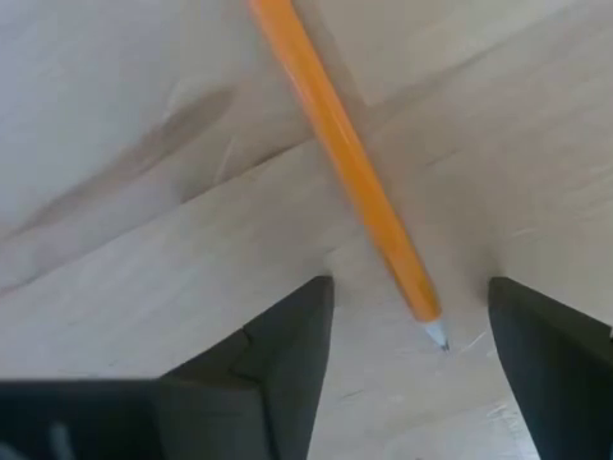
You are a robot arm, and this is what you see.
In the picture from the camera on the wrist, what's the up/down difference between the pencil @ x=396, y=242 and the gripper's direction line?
18 millimeters up
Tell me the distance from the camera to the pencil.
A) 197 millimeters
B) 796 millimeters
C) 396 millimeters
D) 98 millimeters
D
